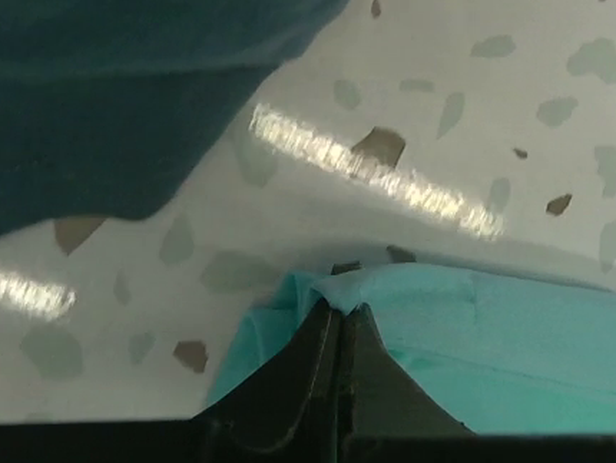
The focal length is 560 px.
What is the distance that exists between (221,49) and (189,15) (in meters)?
0.011

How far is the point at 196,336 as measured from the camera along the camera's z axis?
0.166 meters

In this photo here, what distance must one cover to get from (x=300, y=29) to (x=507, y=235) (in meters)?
0.092

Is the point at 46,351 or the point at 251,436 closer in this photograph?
the point at 251,436

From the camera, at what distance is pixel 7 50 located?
0.452 feet

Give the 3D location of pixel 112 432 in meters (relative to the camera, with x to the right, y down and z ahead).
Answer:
(-0.012, 0.012, 0.035)

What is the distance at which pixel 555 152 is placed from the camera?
0.176 m

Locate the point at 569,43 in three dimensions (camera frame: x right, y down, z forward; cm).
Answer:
(8.4, -6.1, 17.0)

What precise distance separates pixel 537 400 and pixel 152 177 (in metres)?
0.149

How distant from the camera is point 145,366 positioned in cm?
16.5

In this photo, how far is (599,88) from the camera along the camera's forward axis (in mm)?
175

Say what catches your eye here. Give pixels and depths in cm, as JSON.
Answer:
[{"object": "dark teal-grey cloth", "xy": [80, 30], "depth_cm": 13.8}]

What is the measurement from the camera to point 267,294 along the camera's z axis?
16.8 cm

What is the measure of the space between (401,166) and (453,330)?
0.056m

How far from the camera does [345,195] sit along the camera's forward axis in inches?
6.56

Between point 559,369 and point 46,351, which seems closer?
point 46,351

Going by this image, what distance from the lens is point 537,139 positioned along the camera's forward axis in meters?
0.174

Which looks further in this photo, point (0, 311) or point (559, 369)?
point (559, 369)
